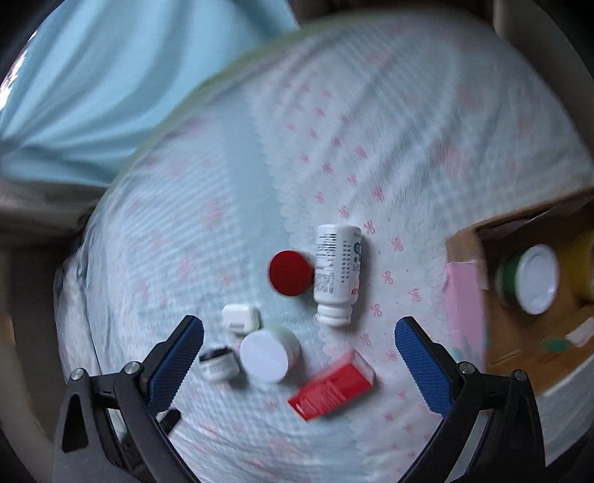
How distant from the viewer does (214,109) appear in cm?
36.0

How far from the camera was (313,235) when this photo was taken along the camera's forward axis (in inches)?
11.02

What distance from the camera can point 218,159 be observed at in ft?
1.142

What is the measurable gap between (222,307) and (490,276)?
0.367m

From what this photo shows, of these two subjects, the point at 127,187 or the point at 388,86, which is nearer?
the point at 388,86

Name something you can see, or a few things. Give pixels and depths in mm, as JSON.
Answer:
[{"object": "white plastic bottle", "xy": [337, 275], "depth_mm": 230}, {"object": "bed", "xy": [427, 130], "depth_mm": 224}]

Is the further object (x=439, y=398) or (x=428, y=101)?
(x=428, y=101)

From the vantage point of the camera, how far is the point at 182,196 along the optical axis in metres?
0.377

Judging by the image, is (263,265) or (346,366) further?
(263,265)

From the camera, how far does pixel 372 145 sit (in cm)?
25.3

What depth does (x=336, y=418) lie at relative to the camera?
25.0 cm

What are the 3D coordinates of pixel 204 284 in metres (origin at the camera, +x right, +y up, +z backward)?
(-0.149, -0.048, -0.343)

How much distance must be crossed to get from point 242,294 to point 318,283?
131mm

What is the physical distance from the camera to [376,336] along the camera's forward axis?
24.3 centimetres

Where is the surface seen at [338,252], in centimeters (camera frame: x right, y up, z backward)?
(4.2, 0.2, -23.0)

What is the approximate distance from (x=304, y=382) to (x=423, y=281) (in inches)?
7.83

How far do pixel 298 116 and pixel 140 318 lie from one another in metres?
0.521

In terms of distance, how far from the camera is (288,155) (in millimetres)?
298
